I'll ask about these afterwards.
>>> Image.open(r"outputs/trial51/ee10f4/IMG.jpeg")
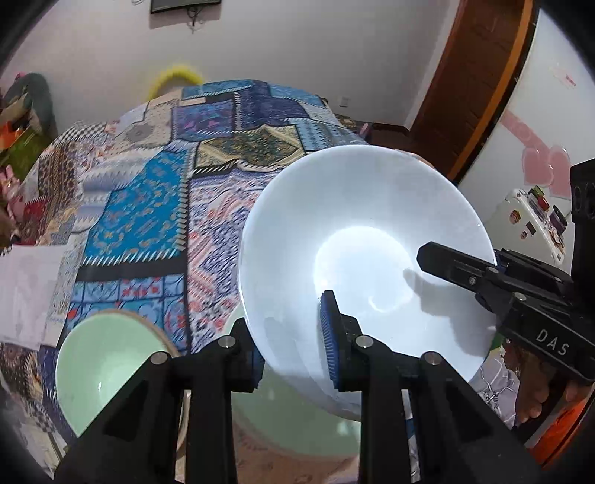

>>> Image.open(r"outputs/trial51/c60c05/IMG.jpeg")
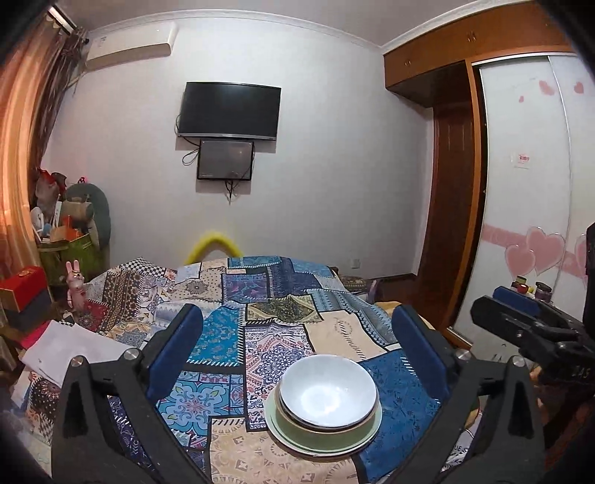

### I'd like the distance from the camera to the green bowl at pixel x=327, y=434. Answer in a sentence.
I'd estimate 8.0 inches.

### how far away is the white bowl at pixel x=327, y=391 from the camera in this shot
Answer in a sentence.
I'd estimate 12.0 inches.

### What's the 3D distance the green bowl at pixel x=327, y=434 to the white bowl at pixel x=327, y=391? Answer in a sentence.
I get 4.0 inches.

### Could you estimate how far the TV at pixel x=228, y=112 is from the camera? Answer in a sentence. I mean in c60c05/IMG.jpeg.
It's roughly 53.0 inches from the lens.

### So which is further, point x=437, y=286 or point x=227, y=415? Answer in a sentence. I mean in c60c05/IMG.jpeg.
I'd go with point x=437, y=286.

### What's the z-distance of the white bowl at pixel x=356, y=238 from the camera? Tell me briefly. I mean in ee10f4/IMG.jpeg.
Around 5.5 inches.

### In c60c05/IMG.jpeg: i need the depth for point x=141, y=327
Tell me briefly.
Estimated at 25.4 inches.

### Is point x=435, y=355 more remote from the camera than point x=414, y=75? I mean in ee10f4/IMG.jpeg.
nope

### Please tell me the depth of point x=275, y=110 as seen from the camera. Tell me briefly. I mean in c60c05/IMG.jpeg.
Depth: 57.0 inches.

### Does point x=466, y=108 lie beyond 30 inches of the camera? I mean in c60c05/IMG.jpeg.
yep

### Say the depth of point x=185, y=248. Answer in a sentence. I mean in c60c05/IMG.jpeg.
Its depth is about 61.0 inches.

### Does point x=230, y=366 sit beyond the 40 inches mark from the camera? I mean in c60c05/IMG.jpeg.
nope

